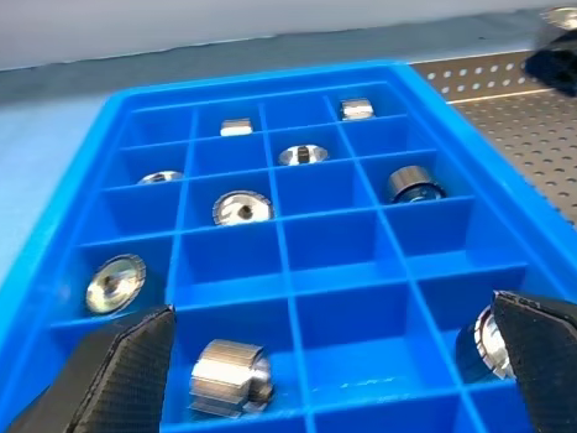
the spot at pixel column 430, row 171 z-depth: 0.294 m
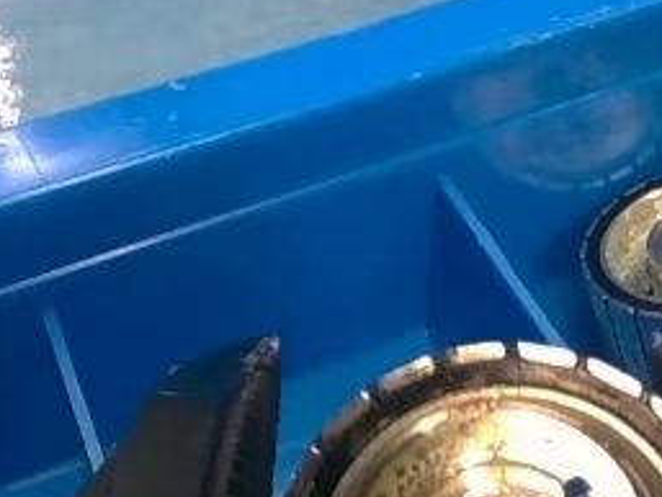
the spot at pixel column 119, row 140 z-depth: 0.121 m
